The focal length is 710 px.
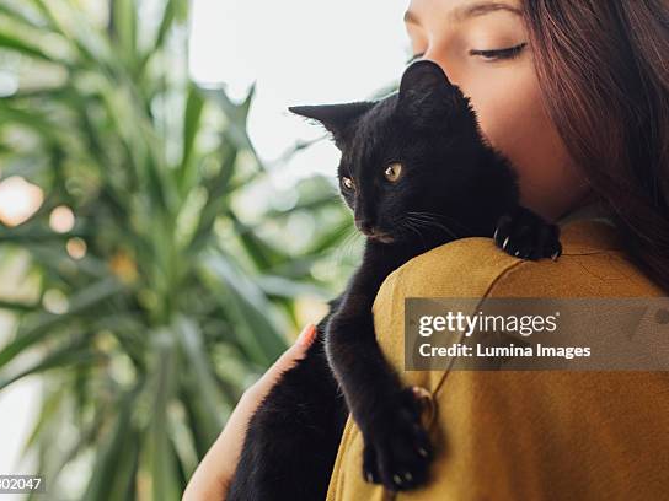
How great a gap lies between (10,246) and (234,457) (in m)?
0.80

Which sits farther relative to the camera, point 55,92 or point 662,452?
point 55,92

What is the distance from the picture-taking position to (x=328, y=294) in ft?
4.29

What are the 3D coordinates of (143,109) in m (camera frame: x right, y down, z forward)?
(-0.39, -0.29, 1.46)

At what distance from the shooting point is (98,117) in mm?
1528

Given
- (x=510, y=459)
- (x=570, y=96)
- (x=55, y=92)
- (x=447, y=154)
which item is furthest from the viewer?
(x=55, y=92)

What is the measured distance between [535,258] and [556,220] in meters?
0.22

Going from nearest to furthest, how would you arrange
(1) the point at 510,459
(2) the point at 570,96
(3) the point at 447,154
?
(1) the point at 510,459, (2) the point at 570,96, (3) the point at 447,154

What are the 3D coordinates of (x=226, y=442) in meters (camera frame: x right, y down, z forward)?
(-0.11, 0.20, 0.73)

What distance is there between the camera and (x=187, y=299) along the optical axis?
1.41m

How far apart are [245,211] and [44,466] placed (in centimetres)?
64

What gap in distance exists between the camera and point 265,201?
1.45 metres

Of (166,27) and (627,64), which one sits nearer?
(627,64)

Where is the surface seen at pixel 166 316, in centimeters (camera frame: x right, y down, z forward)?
(-32, 13, 138)

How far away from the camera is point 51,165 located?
1.47m

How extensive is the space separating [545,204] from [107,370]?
3.24ft

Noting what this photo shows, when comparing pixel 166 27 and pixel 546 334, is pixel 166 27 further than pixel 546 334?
Yes

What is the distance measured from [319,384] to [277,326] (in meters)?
0.50

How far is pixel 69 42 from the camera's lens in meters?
1.48

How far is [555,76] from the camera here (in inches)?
22.5

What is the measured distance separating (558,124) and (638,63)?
9cm

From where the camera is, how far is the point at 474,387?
15.7 inches

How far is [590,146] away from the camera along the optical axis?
1.84ft
